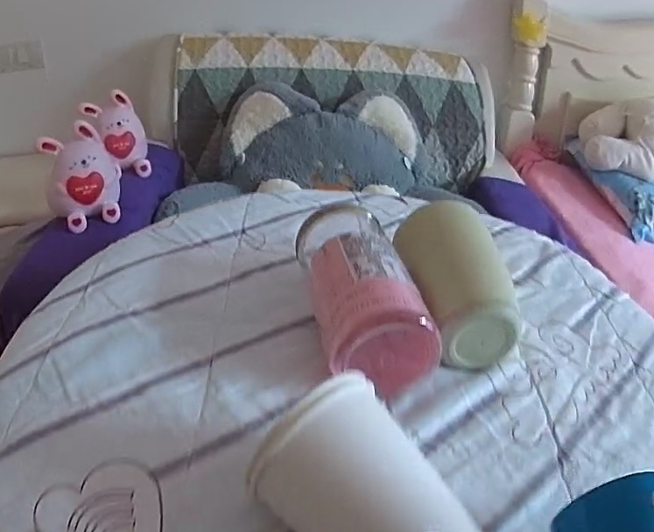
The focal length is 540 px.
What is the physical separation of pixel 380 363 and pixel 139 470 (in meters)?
0.146

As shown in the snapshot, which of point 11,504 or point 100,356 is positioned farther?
point 100,356

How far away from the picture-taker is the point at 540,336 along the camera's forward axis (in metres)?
0.399

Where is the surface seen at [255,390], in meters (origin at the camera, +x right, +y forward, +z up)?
(-0.042, 0.308, -0.073)

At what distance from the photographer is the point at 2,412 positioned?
0.265 metres

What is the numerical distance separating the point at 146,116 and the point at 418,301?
3.422ft

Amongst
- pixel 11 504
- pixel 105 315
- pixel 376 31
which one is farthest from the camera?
pixel 376 31

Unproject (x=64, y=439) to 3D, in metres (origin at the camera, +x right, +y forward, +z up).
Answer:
(-0.139, 0.253, -0.091)

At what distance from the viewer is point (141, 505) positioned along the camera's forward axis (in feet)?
0.744

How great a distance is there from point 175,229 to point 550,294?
1.106 ft

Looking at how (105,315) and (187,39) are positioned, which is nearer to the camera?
(105,315)

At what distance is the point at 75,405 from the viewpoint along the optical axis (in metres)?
0.275

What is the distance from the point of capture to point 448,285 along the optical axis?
344 millimetres

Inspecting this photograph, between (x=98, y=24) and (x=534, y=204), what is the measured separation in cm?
107.7

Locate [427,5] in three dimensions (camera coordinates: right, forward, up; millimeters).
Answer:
(280, 1199, 634)

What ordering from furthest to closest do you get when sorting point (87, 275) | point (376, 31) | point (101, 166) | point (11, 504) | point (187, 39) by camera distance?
point (376, 31) → point (187, 39) → point (101, 166) → point (87, 275) → point (11, 504)

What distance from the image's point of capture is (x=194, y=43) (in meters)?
1.127

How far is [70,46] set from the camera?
1207mm

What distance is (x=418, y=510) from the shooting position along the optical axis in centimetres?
19.4

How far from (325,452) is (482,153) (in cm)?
106.6

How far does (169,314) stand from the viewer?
14.22 inches

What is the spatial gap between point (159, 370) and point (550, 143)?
130.3cm

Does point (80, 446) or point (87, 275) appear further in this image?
point (87, 275)
